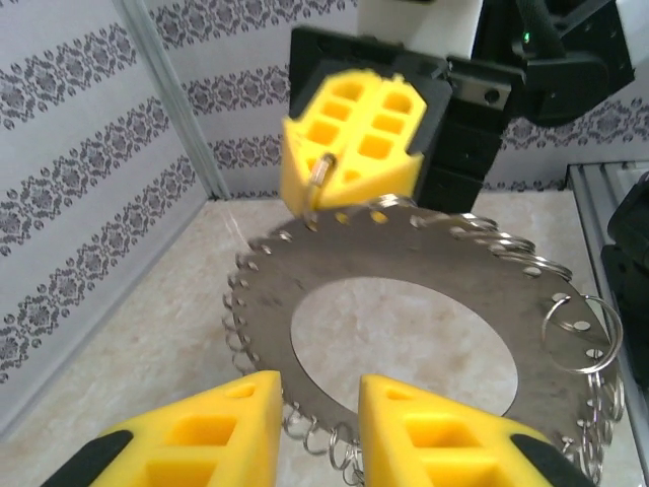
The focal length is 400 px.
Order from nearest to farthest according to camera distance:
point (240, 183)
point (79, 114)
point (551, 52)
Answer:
point (551, 52)
point (79, 114)
point (240, 183)

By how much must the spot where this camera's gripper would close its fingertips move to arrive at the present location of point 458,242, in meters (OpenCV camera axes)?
(0.040, -0.035, 0.020)

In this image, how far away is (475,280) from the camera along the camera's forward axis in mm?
119

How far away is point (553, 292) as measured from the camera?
0.11 meters

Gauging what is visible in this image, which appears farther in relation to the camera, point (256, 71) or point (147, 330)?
point (256, 71)

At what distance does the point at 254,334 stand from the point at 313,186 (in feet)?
0.23

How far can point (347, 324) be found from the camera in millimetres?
531

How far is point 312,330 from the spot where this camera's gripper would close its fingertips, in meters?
0.45

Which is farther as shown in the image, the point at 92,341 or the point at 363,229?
the point at 92,341

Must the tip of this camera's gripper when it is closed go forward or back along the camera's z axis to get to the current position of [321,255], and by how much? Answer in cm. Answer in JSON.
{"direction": "forward", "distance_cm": 4.0}

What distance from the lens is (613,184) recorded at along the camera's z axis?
61.1cm

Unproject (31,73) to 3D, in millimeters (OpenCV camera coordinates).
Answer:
(-424, -257, 585)

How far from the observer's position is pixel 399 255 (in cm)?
12.4

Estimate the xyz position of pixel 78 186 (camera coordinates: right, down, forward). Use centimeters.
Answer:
(-39.8, -10.1, 65.8)

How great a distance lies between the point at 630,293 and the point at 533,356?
1.322ft

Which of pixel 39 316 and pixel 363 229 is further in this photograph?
pixel 39 316

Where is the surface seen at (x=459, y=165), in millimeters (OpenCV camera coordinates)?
(64, -37, 180)

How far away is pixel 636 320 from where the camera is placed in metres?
0.42

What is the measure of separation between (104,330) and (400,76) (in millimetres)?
653

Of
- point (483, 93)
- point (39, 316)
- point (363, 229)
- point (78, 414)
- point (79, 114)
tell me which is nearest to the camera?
point (363, 229)

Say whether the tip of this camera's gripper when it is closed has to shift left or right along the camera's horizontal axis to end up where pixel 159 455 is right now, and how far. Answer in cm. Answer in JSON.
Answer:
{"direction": "left", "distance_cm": 2.4}

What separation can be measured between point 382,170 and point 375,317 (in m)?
0.42

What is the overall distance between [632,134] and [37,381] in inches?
38.67

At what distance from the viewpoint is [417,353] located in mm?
470

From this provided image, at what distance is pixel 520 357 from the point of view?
0.414 feet

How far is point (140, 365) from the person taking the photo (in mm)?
565

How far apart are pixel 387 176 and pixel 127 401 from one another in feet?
1.74
